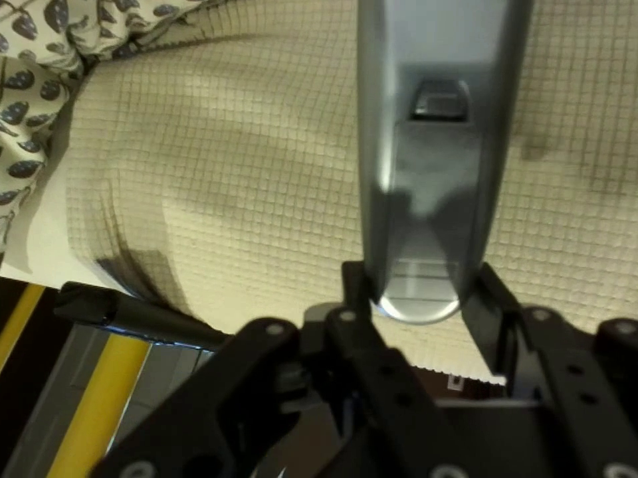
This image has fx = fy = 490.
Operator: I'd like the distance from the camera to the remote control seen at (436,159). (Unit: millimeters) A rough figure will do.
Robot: 124 millimeters
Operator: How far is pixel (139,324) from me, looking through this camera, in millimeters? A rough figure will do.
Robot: 322 millimeters
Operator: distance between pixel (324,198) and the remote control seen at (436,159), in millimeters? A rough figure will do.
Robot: 167 millimeters
